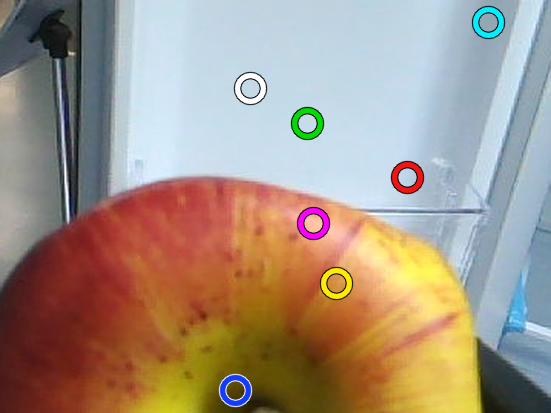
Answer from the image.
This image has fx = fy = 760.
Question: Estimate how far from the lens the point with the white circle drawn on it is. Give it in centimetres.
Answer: 59.4 centimeters

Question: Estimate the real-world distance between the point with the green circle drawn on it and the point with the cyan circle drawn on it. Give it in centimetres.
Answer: 15.7 centimeters

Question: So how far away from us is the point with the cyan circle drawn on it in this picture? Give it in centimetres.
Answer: 58.4 centimeters

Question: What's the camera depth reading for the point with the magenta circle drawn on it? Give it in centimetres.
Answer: 9.2 centimeters

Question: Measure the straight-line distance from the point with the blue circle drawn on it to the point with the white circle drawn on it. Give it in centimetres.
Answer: 51.6 centimeters

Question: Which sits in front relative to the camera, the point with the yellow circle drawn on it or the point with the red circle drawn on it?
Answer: the point with the yellow circle drawn on it

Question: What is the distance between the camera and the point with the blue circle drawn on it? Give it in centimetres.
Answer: 9.1 centimeters

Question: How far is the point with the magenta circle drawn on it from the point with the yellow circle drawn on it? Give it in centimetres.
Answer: 0.8 centimeters

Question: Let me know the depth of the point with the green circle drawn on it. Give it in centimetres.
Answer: 62.0 centimeters

